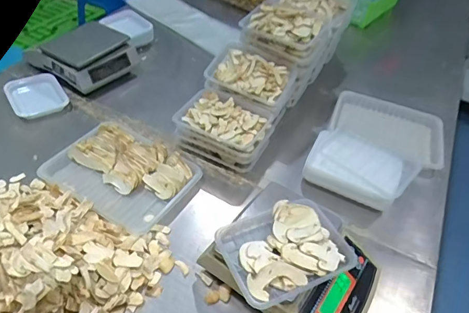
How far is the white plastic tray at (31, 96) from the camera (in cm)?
93.0
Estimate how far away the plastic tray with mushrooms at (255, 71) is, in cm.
88.7
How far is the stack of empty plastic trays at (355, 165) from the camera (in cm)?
82.9
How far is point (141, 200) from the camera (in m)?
0.756
